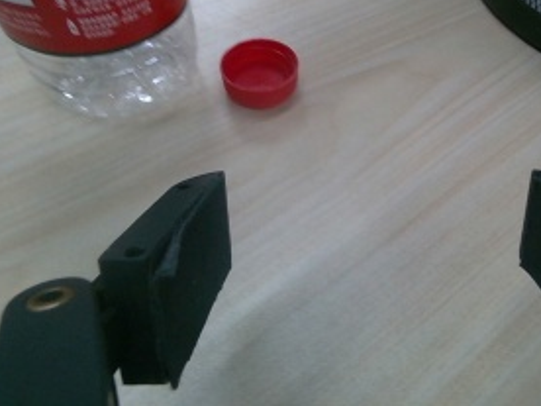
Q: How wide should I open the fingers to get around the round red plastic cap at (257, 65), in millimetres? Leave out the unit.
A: 32
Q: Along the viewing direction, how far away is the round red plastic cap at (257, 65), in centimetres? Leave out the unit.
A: 19.2
